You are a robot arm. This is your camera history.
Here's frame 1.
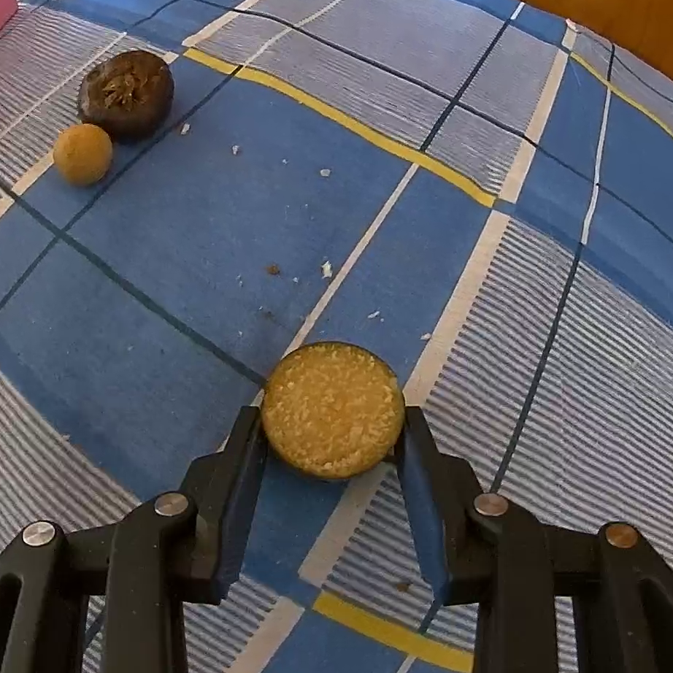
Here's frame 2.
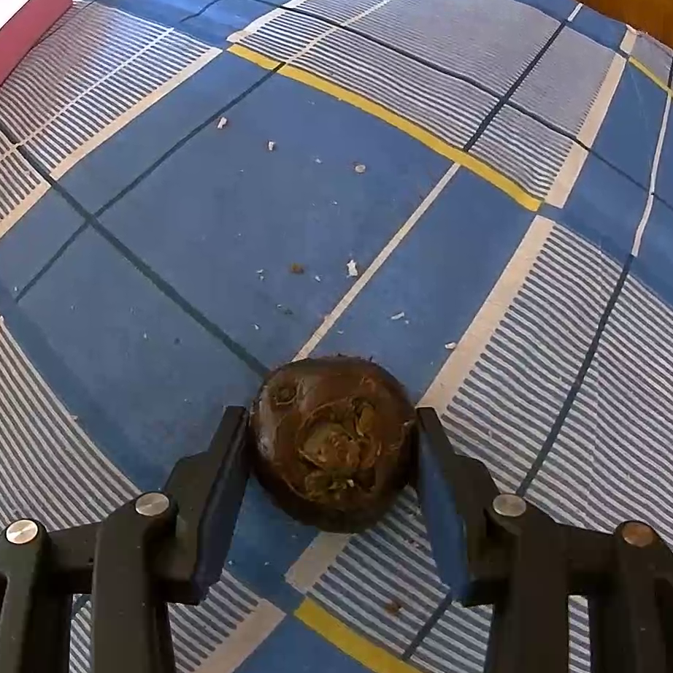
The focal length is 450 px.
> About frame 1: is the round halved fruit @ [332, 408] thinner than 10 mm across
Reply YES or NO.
NO
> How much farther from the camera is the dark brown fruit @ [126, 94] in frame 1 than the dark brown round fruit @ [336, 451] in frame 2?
49 mm
